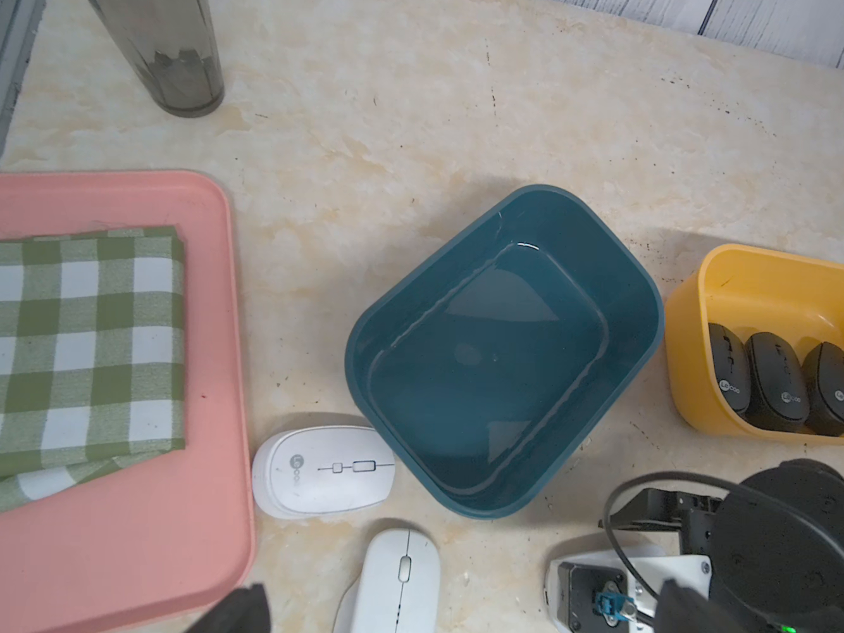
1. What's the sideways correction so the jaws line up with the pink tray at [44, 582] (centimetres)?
For the pink tray at [44, 582]: 24.8 centimetres to the left.
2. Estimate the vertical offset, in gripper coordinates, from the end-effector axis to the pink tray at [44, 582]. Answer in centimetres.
The TCP, moving up or down in the gripper's frame to center on the pink tray at [44, 582], needs to go 14.7 centimetres down.
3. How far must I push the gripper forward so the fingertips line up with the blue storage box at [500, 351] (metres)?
Approx. 0.268 metres.
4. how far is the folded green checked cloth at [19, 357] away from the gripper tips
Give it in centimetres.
33.0 centimetres from the fingertips.
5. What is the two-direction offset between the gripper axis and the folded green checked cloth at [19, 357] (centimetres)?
The in-plane displacement from the gripper axis to the folded green checked cloth at [19, 357] amounts to 27.4 centimetres to the left and 3.6 centimetres down.
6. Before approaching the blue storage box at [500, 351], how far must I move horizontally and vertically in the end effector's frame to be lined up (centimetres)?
To center the blue storage box at [500, 351] on the tool axis, the gripper moves 4.7 centimetres to the right and 7.7 centimetres down.
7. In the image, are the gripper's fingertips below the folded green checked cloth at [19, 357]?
Yes.
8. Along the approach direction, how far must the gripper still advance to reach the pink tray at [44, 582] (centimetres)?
11.2 centimetres along the approach axis.
